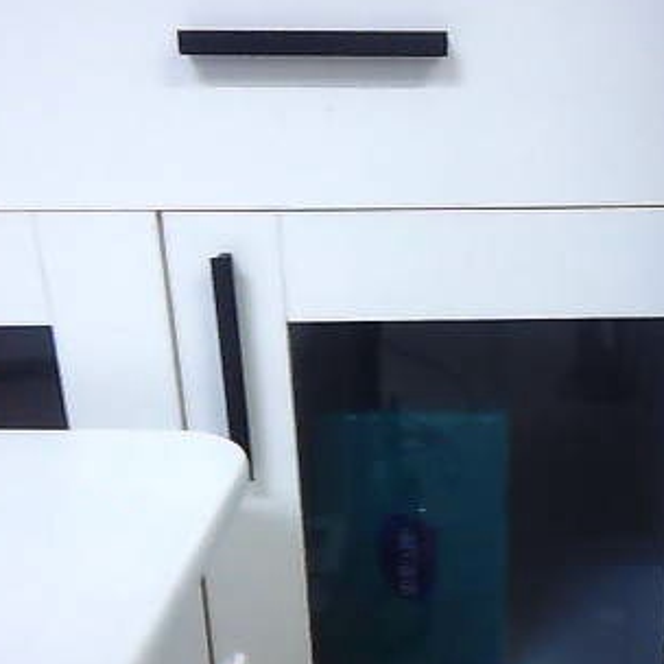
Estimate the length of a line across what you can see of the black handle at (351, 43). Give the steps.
Actual size ≈ 14.8 cm
Edge pixels: (180, 42), (446, 44)
Size in the image = √((446 - 180)² + (44 - 42)²) = 266 px
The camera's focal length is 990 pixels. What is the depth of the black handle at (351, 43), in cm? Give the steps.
Depth = focal length × actual size / size in the image = 990 × 14.8 / 266 = 55.1 cm
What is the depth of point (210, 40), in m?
0.553
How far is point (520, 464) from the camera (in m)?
0.682
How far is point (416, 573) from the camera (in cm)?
71.8
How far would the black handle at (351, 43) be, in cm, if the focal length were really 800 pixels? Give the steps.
Depth = focal length × actual size / size in the image = 800 × 14.8 / 266 = 44.5 cm
